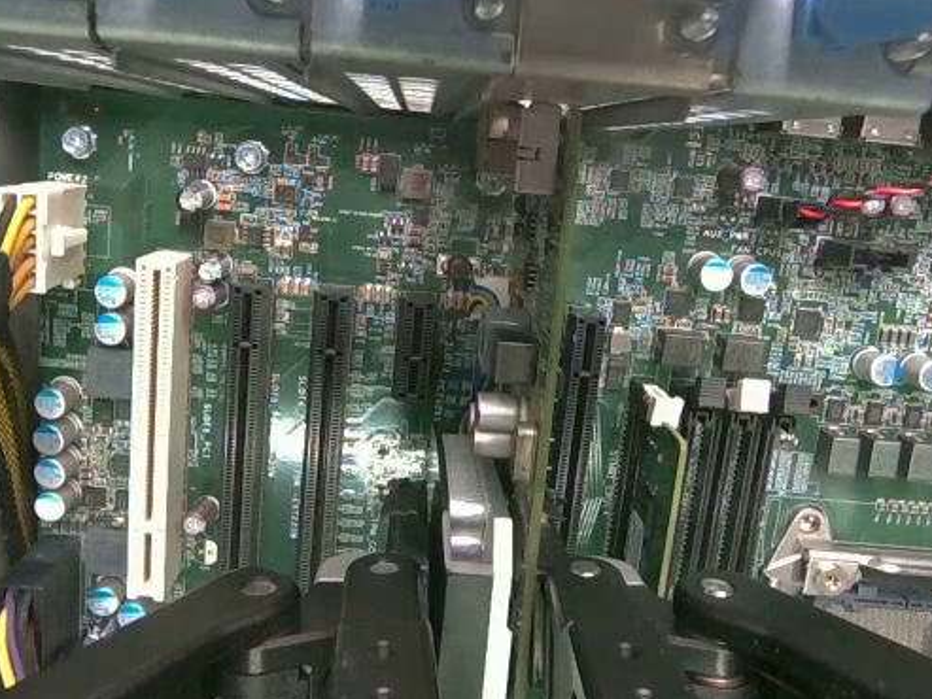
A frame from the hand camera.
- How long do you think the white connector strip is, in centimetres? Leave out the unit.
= 8.7
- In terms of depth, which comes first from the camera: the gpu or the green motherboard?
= gpu
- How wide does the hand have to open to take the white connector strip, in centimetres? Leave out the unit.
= 1.4
